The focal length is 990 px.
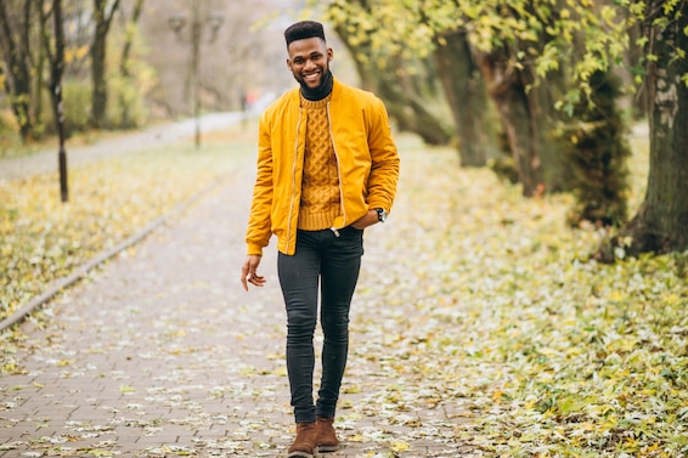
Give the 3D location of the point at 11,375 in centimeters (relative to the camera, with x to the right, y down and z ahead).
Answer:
(-245, 109, 729)

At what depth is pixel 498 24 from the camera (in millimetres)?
12007

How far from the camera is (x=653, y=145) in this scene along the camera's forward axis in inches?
389

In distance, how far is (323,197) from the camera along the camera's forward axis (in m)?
5.22

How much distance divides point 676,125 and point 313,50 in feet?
18.4

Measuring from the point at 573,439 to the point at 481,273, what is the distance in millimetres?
5856

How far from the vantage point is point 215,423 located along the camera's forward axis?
619 centimetres

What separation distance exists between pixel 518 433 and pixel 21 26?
28.6 metres

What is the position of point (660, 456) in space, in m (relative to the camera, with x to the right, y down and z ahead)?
(1.61, 1.15, 5.05)

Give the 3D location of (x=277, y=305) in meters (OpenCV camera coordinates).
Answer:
(-0.69, 0.80, 10.38)

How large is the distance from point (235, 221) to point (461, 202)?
4.49m

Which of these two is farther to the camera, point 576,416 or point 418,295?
point 418,295

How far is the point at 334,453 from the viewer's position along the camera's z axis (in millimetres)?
5562

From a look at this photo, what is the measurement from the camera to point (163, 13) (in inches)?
2295

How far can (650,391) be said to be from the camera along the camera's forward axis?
603cm

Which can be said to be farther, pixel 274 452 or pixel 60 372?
pixel 60 372

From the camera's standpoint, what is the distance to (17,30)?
32.4 metres

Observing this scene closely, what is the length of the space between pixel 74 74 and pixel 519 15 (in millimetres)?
32281

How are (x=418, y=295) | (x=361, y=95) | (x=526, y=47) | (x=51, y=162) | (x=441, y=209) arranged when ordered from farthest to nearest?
(x=51, y=162) > (x=441, y=209) > (x=526, y=47) > (x=418, y=295) > (x=361, y=95)

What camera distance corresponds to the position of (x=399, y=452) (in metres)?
5.60

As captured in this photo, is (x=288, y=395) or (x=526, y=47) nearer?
(x=288, y=395)

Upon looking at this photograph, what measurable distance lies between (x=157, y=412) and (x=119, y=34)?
142ft

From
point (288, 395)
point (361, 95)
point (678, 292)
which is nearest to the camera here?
point (361, 95)
